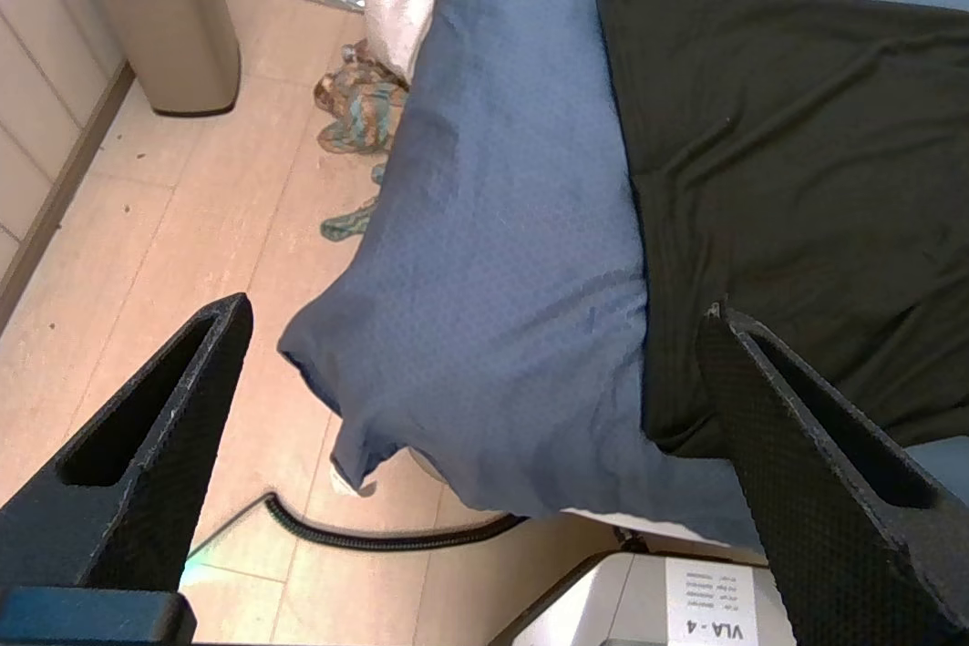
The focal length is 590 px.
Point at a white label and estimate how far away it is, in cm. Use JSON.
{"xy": [712, 627], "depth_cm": 63.3}
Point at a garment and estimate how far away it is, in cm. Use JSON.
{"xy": [813, 107], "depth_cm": 49.4}
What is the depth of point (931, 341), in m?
0.425
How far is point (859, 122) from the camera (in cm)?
48.8
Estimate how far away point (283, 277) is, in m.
1.256
